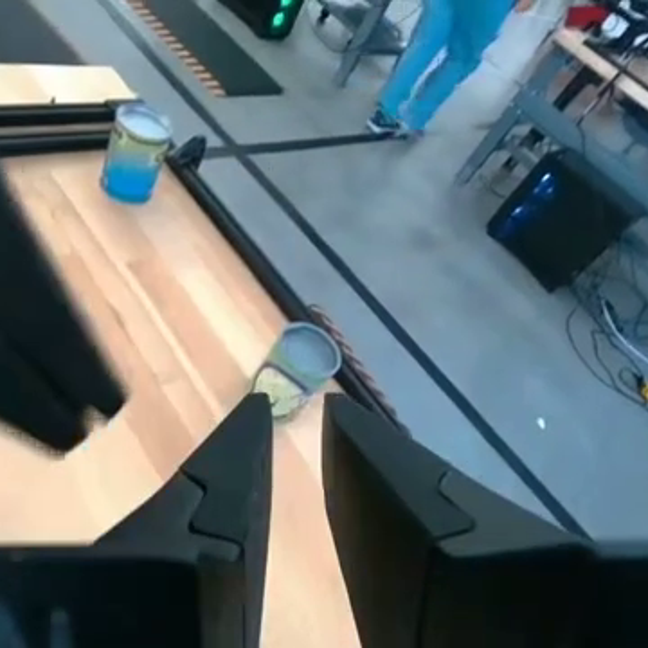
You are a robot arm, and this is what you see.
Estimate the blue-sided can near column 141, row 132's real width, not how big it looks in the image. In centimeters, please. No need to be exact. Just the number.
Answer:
6
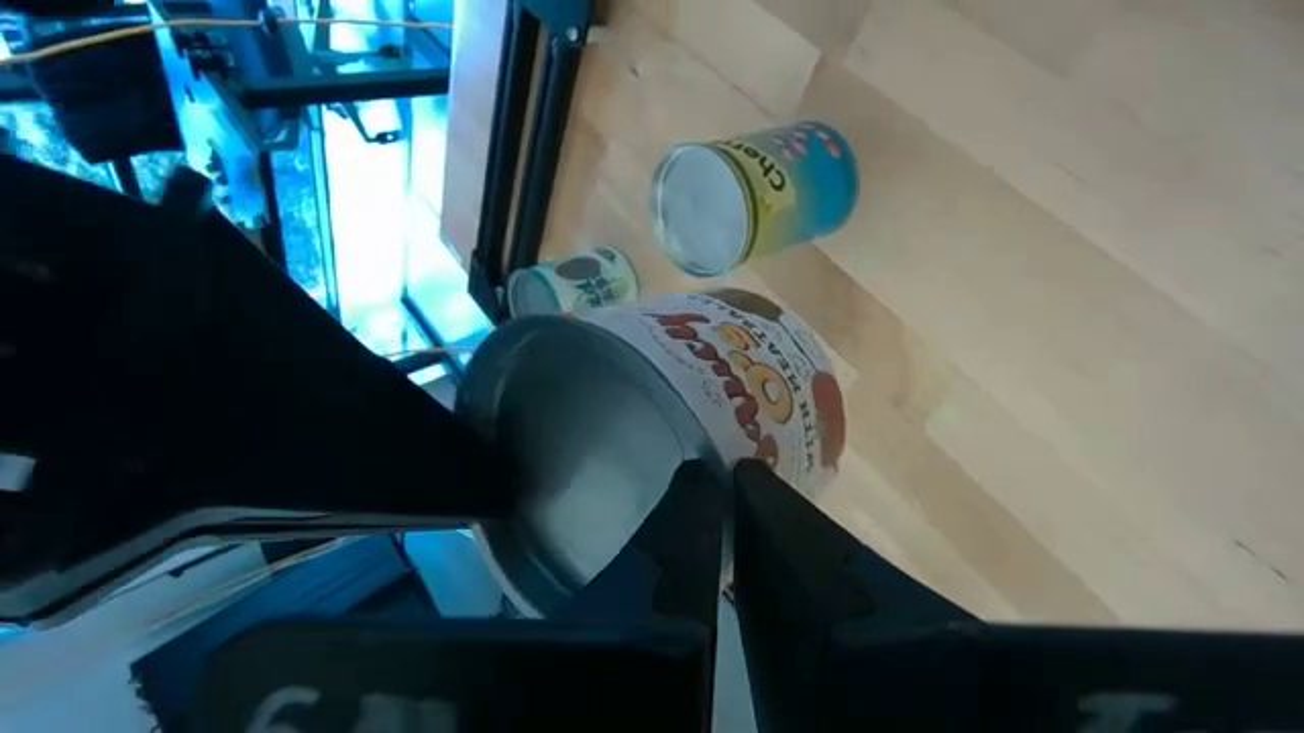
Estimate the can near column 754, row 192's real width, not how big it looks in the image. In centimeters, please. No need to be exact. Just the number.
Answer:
6
